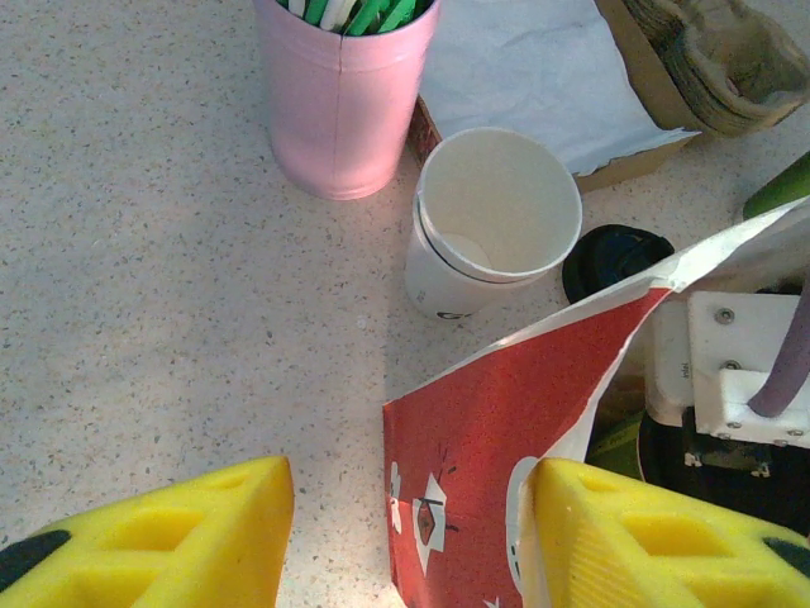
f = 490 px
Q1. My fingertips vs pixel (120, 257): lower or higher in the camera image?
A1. The fingertips are lower in the camera image.

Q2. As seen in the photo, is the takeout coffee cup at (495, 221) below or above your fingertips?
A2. In the photo, the takeout coffee cup at (495, 221) is above the fingertips.

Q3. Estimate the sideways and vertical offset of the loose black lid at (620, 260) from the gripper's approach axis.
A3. The in-plane displacement from the gripper axis to the loose black lid at (620, 260) amounts to 15.6cm to the right and 6.6cm down.

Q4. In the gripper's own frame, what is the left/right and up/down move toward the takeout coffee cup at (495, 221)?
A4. Aligning the claw with the takeout coffee cup at (495, 221) in the end effector's frame takes 5.4cm to the right and 2.6cm down.

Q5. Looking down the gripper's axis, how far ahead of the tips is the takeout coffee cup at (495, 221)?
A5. The along-axis distance from the fingertips to the takeout coffee cup at (495, 221) works out to 24.7cm.

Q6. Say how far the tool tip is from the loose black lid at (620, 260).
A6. The separation between the fingertips and the loose black lid at (620, 260) measures 32.7cm.

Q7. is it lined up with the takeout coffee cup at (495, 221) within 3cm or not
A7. No

